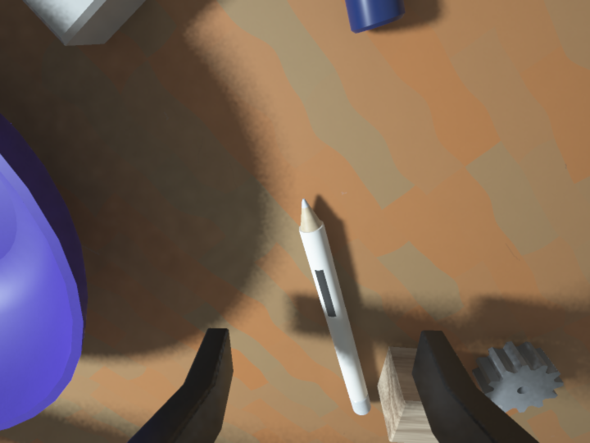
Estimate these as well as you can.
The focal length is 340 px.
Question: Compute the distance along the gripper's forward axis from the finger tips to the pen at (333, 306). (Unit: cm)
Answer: around 1.6 centimeters

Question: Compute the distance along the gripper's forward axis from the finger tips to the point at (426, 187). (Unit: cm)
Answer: around 2.4 centimeters

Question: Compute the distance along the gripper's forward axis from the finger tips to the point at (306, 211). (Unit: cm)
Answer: around 1.8 centimeters

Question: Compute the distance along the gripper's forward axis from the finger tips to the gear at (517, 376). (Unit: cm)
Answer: around 1.3 centimeters

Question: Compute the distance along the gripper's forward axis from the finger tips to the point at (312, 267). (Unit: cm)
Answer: around 1.7 centimeters

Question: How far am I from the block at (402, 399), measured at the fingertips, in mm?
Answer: around 43 millimeters

